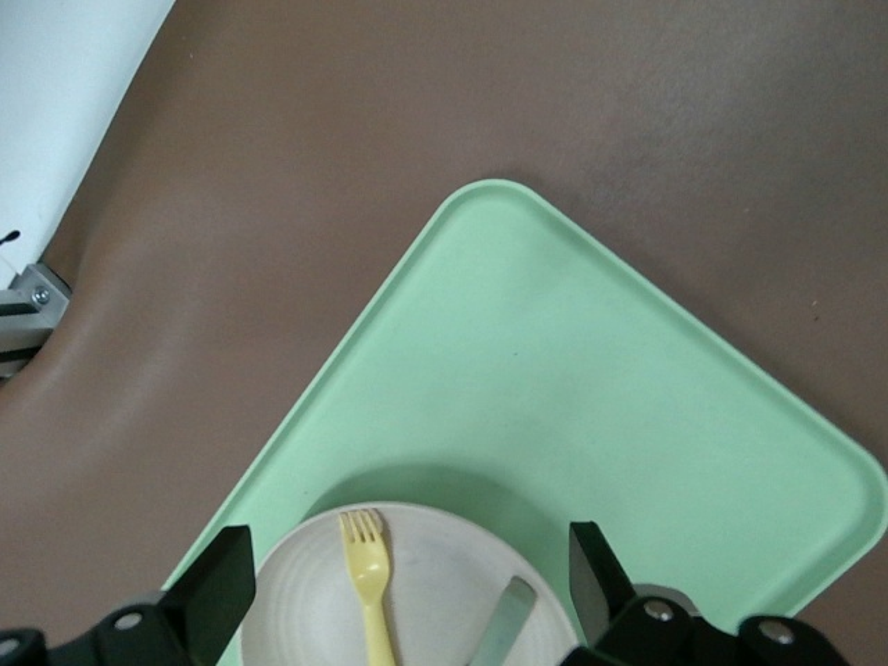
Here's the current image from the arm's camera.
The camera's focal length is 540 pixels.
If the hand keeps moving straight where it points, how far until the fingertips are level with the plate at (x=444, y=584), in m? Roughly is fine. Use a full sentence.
The remaining forward travel before the fingers are even with the plate at (x=444, y=584) is 0.13 m.

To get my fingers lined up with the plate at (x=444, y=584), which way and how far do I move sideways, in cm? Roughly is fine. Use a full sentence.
To line the gripper up with the plate at (x=444, y=584), it needs to move 1 cm to the right.

